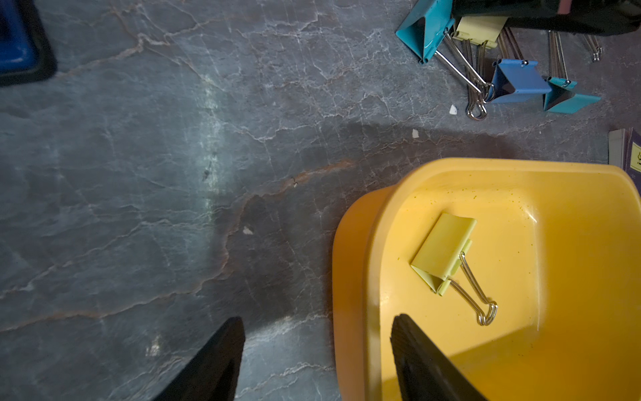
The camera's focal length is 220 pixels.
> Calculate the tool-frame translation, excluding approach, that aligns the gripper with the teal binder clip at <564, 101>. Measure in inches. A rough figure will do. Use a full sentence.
Aligning the claw with the teal binder clip at <564, 101> in the gripper's own frame takes 10 in to the right and 3 in up.
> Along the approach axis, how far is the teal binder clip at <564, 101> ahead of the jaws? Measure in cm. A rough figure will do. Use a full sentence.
The approach-axis offset between the TCP and the teal binder clip at <564, 101> is 18 cm.
